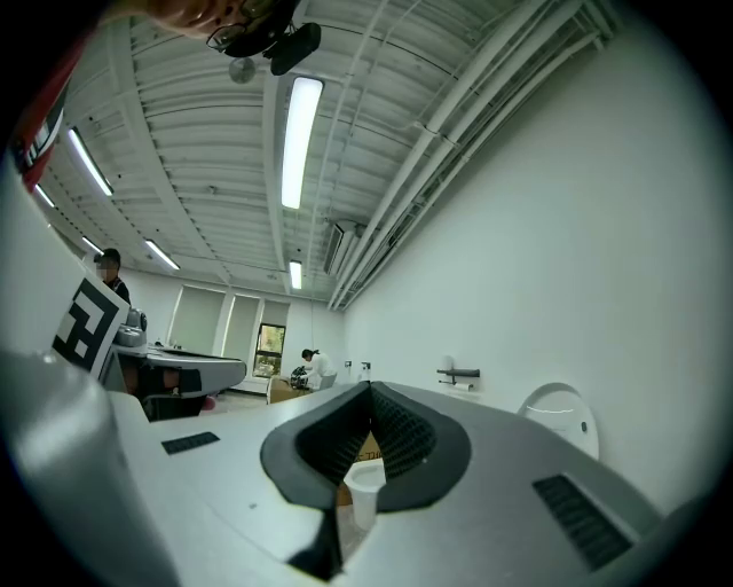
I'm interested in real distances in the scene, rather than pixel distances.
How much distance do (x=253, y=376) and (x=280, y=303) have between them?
225.2 cm

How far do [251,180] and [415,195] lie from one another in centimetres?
208.3

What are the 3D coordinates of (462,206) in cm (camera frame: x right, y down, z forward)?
(84.4, -78.8, 137.9)

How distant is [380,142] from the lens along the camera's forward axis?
1.454 meters

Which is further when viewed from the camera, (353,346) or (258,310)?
(258,310)

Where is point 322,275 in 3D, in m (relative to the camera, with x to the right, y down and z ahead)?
(-1.132, -0.419, 4.054)

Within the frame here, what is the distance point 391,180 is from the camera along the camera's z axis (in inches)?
73.79

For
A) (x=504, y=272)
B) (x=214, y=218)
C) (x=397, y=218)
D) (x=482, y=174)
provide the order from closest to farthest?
1. (x=504, y=272)
2. (x=482, y=174)
3. (x=397, y=218)
4. (x=214, y=218)

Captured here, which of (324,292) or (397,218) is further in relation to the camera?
(324,292)

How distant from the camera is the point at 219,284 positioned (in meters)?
4.333

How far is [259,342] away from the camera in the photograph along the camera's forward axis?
14.446 feet

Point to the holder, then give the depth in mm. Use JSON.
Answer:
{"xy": [458, 374], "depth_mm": 1064}

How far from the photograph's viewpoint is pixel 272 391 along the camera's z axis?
300.4 cm

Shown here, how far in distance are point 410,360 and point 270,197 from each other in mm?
2516

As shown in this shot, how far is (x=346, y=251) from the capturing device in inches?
109.37

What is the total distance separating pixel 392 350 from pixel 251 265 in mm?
3698

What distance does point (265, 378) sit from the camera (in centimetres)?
399.3

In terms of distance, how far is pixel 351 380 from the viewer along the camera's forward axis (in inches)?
141.93
